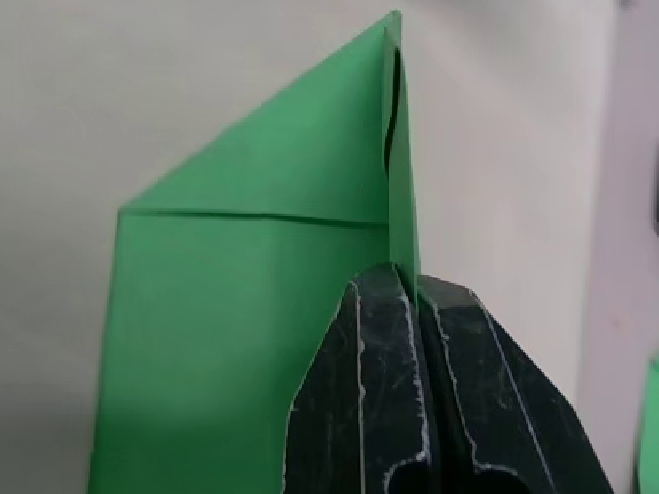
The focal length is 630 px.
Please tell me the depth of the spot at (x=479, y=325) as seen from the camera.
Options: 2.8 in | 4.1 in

2.8 in

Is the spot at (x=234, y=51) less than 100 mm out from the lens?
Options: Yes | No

No

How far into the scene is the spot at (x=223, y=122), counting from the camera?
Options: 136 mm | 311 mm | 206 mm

136 mm

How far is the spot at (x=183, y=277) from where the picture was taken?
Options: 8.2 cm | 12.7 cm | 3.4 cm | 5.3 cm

12.7 cm

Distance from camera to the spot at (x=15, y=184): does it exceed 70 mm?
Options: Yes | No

Yes

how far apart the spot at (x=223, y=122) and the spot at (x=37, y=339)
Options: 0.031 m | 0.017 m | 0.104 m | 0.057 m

0.057 m

